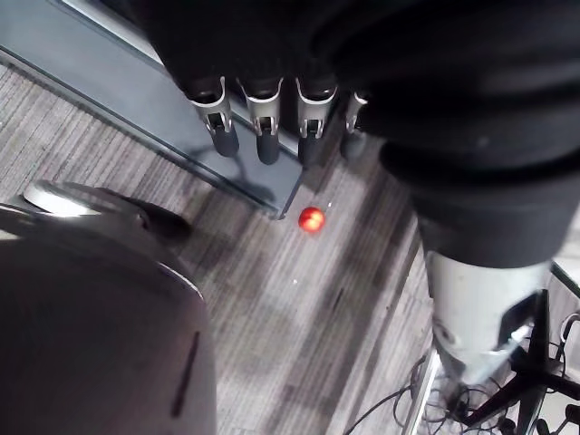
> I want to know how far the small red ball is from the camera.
56.3 centimeters
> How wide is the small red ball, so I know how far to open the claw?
5.3 centimeters
